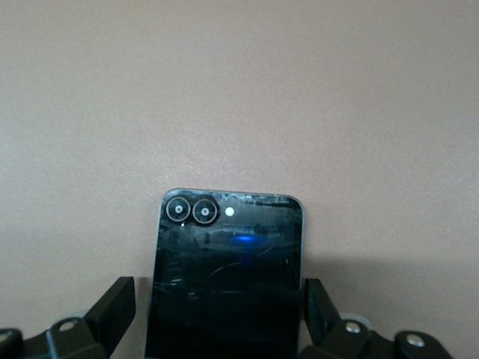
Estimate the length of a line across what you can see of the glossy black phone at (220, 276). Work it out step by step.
Physical size ≈ 7.4 cm
Endpoints: (153, 272), (301, 281)
Apparent size = sqrt((301 - 153)^2 + (281 - 272)^2) = 148 px
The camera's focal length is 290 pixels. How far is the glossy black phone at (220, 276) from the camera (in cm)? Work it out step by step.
Depth = focal length * physical size / apparent size = 290 * 7.4 / 148 = 14.5 cm
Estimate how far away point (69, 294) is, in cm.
15.9
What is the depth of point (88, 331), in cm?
10.4
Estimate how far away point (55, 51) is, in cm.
18.2
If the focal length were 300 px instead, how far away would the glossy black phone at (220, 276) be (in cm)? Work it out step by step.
Depth = focal length * physical size / apparent size = 300 * 7.4 / 148 = 15.0 cm
